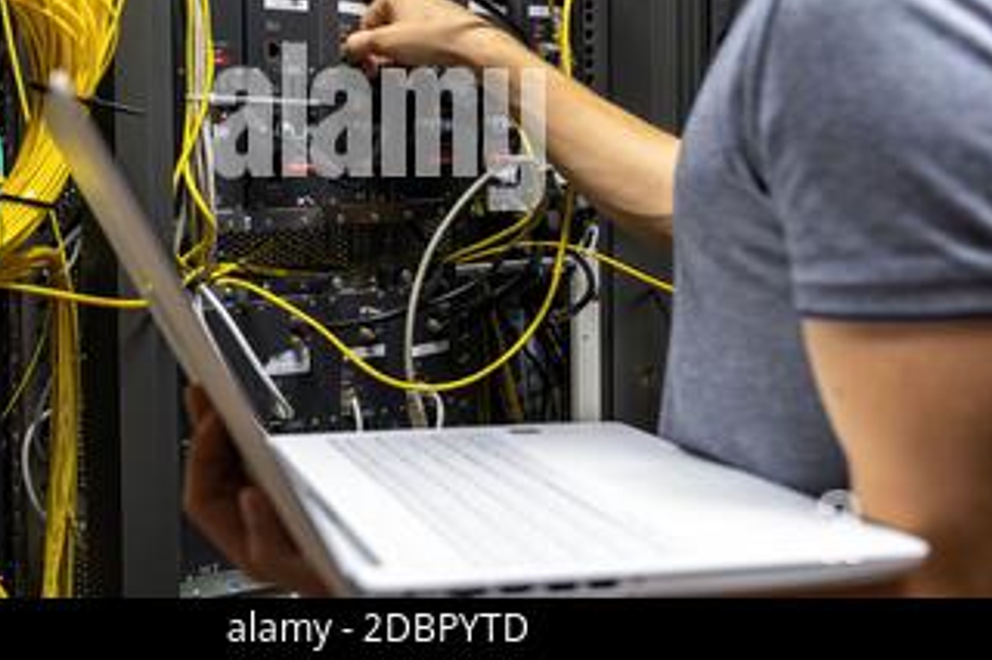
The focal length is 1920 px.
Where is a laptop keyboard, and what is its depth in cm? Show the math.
Location: (494, 500)
Endpoints: (330, 441), (655, 553)
Apparent size = √((655 − 330)² + (553 − 441)²) = 344 px
Physical size ≈ 15.6 cm
Distance from the camera = focal length × physical size / apparent size = 1920 × 15.6 / 344 = 87.1 cm
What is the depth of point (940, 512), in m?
0.804
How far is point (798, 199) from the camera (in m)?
0.820
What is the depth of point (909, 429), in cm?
79.9
